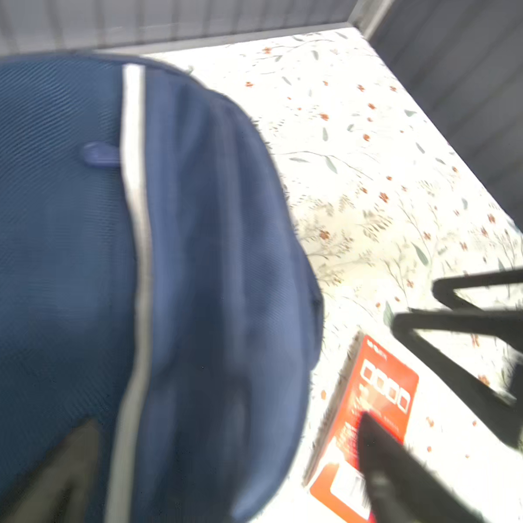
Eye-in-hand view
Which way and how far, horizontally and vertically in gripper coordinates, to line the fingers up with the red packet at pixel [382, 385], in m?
0.173 metres to the right and 0.167 metres down

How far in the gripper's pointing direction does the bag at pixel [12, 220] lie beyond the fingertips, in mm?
71 millimetres

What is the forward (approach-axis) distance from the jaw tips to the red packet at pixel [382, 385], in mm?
163 millimetres

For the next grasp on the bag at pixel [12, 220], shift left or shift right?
Left

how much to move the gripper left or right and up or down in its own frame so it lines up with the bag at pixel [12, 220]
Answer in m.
0.098 metres to the left and 0.042 metres up

